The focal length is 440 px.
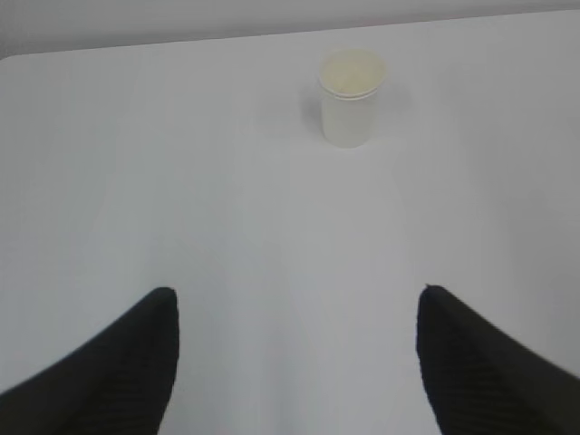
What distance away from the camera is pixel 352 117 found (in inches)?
17.86

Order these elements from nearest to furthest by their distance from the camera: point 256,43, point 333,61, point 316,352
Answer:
point 316,352 → point 333,61 → point 256,43

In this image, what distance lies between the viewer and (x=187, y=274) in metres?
0.416

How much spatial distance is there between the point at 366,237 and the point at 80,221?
288 mm

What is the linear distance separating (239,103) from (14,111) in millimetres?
276

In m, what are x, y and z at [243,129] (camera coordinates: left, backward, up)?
(0.055, -0.520, 0.086)

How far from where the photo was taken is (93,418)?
2.83 inches

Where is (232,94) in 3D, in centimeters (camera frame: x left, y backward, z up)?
(7.2, -55.5, 13.4)

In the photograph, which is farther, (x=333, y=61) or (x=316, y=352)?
(x=333, y=61)

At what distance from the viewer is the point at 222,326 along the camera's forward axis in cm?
38.6

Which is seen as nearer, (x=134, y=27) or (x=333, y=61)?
(x=333, y=61)

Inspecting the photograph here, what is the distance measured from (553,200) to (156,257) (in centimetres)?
39.2

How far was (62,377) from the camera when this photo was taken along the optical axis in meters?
0.076

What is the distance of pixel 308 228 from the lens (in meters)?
0.439

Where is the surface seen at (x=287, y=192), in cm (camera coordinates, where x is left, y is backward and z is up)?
(0.2, -46.6, 1.1)

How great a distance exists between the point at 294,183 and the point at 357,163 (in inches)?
2.86

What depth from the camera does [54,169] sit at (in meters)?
0.495

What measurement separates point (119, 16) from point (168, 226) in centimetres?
33.8

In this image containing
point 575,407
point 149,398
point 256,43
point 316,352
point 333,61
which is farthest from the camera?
point 256,43

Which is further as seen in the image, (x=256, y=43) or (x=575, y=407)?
(x=256, y=43)

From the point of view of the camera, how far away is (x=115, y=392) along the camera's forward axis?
0.079 m

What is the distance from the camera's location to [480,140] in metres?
0.494

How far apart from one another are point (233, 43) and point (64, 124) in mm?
240
